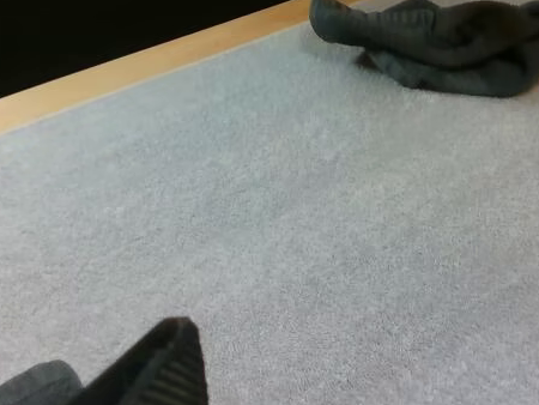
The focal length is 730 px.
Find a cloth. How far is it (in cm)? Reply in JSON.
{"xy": [478, 48], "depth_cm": 66.4}
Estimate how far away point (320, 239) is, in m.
0.561
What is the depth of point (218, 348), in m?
0.490
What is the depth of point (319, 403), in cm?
45.7
